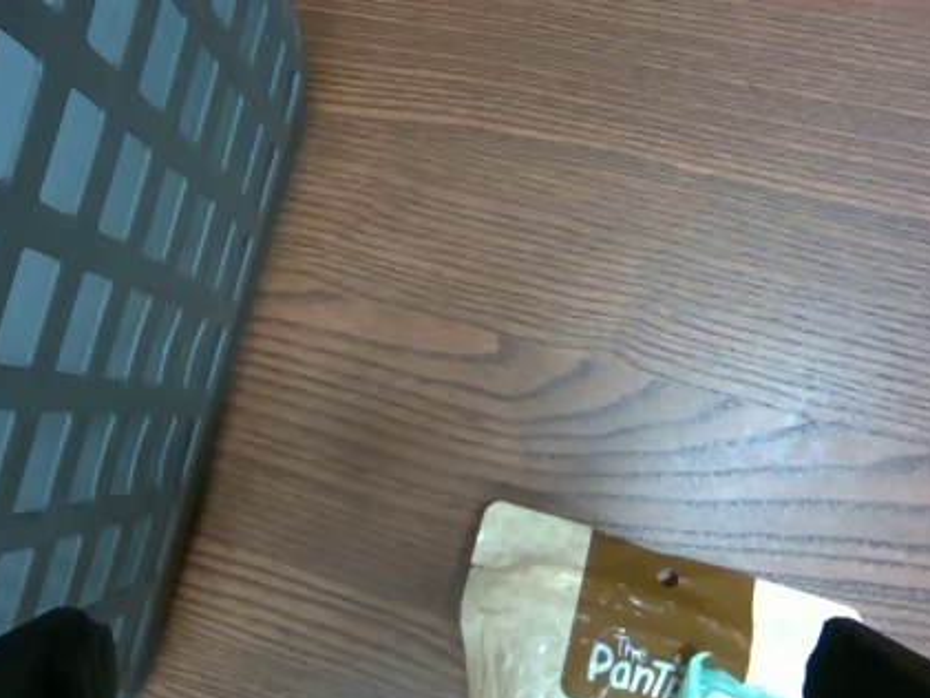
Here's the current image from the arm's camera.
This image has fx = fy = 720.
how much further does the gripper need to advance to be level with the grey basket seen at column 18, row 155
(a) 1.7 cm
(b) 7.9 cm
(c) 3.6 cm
b
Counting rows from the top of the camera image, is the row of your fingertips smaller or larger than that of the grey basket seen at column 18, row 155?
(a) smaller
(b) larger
b
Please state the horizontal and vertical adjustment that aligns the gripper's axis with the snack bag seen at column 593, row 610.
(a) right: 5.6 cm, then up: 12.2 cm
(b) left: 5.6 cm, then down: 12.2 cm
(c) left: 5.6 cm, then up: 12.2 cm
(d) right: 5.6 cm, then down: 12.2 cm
d
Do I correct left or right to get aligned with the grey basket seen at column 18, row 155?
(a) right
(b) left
b
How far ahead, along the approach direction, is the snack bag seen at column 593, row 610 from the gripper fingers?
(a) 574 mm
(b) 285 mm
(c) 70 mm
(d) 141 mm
d
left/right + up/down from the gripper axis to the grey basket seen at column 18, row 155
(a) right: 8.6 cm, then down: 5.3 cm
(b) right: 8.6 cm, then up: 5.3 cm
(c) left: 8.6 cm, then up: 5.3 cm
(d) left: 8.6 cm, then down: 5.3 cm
c
